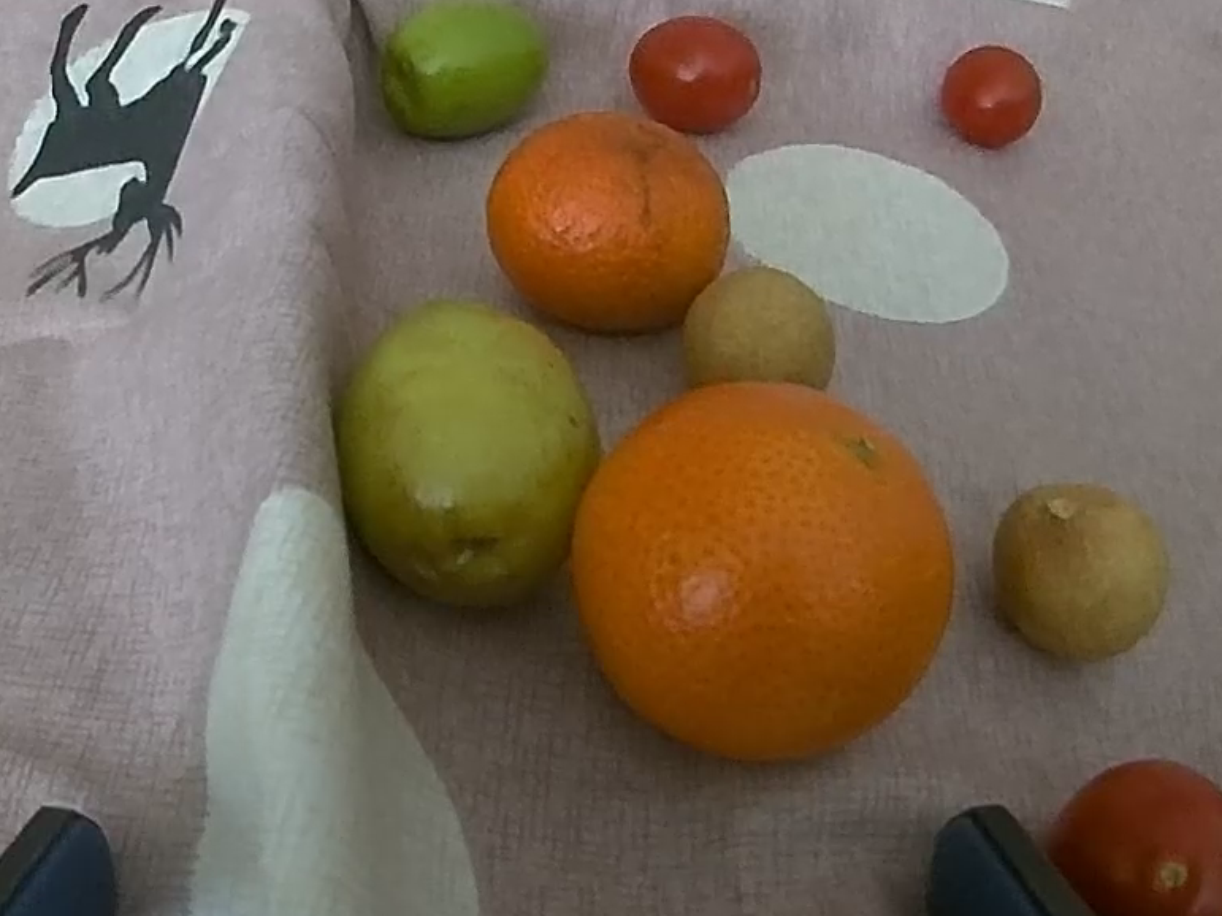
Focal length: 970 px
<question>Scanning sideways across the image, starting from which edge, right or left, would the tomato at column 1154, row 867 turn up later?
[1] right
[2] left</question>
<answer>2</answer>
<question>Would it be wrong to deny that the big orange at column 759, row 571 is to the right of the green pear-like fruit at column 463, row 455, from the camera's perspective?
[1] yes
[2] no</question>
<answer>1</answer>
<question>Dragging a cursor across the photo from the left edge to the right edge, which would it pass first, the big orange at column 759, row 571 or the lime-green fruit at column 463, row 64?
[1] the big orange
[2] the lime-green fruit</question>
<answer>2</answer>
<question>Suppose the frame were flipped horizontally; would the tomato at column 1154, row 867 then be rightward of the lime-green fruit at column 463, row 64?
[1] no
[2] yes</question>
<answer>1</answer>
